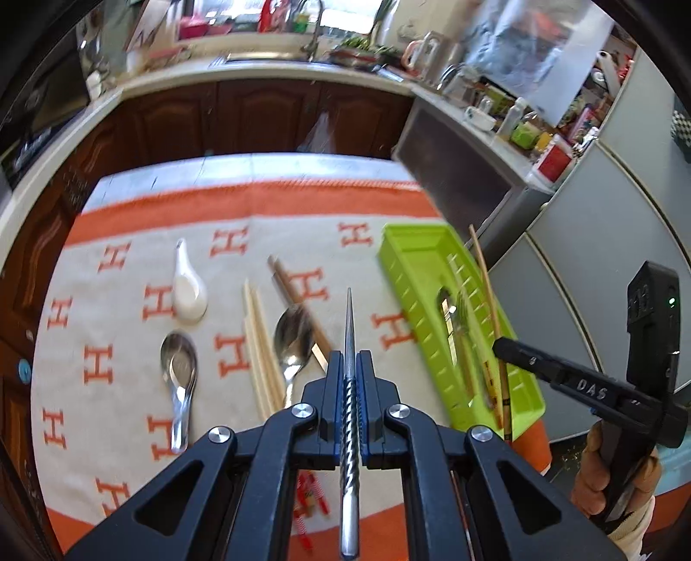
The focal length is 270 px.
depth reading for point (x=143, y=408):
185 millimetres
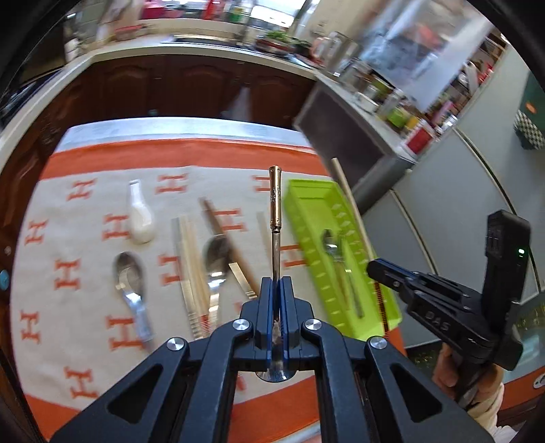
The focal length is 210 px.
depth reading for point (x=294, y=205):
350 millimetres
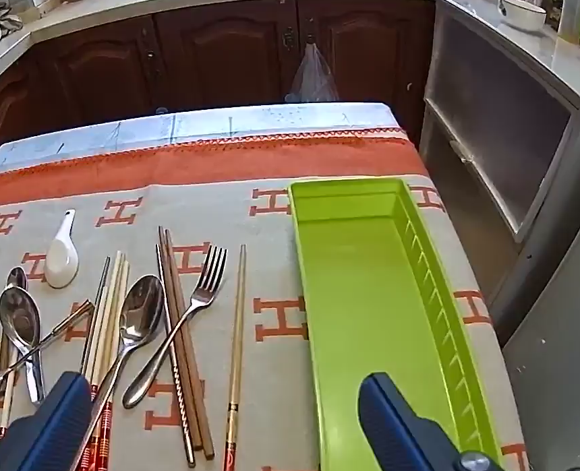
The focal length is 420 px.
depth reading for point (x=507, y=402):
284 millimetres
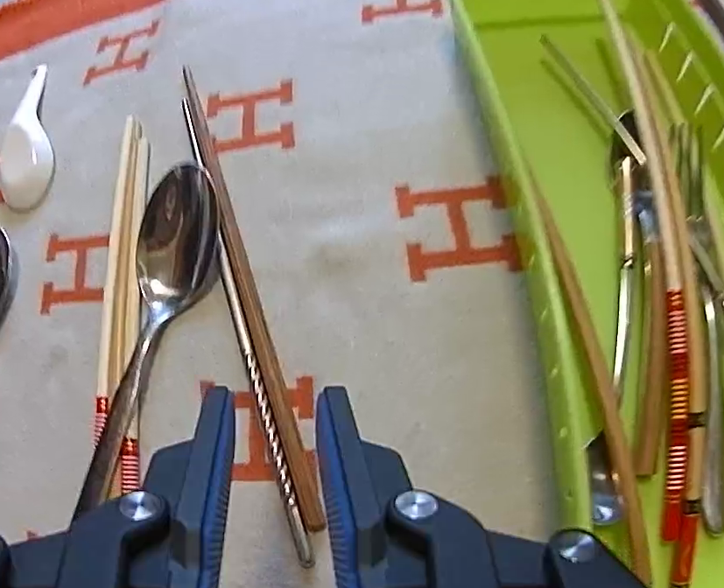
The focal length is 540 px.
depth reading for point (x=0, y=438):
203 millimetres
